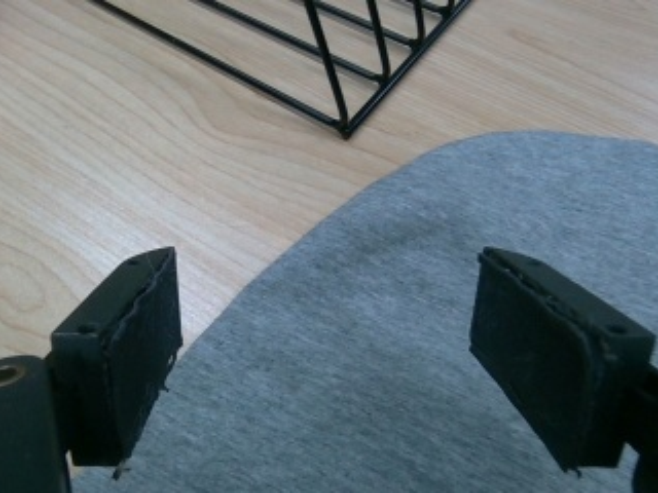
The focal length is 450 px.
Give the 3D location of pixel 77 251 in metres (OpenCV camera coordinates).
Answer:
(-0.088, 0.002, 0.149)

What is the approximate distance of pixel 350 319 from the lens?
143 millimetres

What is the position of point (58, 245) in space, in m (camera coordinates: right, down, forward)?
(-0.095, 0.000, 0.149)

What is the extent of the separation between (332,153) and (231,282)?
0.221 feet

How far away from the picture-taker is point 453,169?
0.167 metres

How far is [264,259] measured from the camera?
0.504ft

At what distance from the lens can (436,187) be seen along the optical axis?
0.161m

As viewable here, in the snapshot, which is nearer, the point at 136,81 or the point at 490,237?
the point at 490,237

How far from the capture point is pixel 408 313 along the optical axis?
0.478ft

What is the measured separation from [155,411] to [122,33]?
0.587 ft

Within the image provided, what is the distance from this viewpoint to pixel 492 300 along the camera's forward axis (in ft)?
0.305

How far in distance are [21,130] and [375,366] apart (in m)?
0.168

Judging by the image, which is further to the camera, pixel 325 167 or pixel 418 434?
pixel 325 167

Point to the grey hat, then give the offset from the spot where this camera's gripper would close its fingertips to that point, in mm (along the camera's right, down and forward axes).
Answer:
(428, 329), offset (32, 20, 31)

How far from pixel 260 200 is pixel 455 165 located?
7.3 centimetres

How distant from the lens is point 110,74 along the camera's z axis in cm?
19.2

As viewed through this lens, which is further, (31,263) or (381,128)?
(381,128)

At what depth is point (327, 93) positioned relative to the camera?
0.637ft
